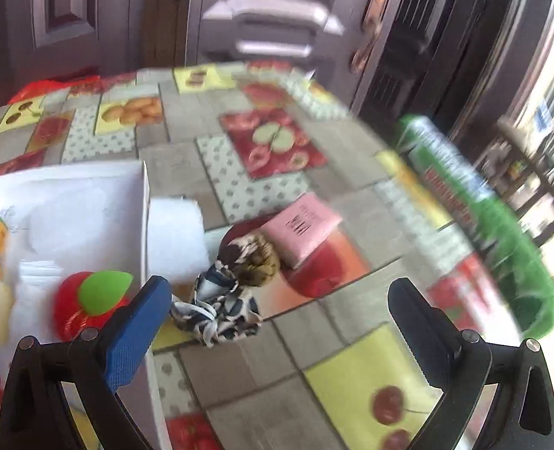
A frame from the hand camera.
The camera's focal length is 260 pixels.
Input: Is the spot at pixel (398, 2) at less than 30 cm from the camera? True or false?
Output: False
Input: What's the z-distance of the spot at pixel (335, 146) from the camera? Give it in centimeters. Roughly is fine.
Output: 39 cm
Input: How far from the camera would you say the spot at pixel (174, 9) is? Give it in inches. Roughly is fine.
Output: 17 in
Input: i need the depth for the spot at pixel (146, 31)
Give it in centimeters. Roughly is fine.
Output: 45 cm
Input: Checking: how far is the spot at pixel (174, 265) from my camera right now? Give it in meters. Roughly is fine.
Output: 0.20 m
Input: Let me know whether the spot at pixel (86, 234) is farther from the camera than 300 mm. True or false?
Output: False
